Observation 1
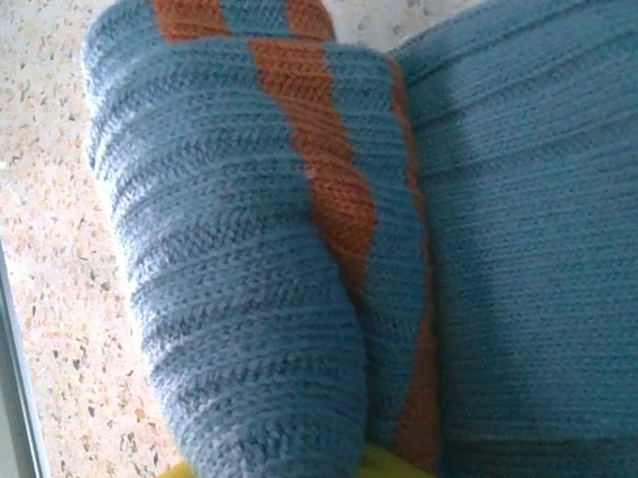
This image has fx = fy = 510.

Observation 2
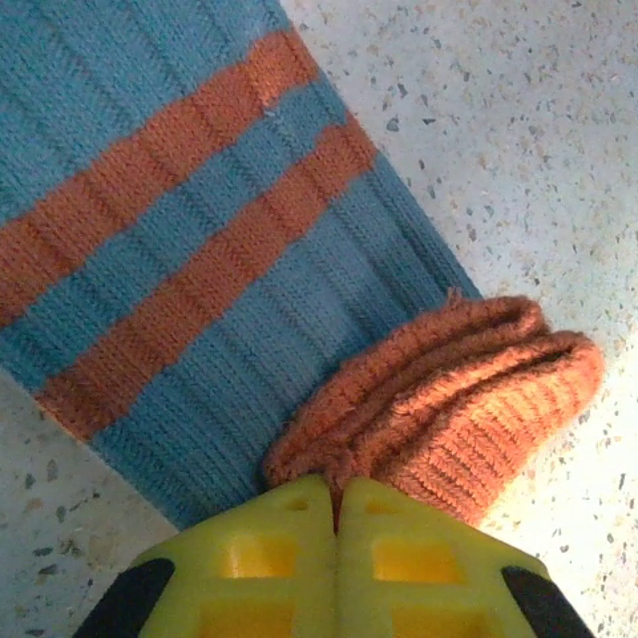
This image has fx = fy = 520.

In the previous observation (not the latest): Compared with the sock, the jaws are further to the left in the image.
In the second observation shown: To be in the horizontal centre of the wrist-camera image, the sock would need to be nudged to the right.
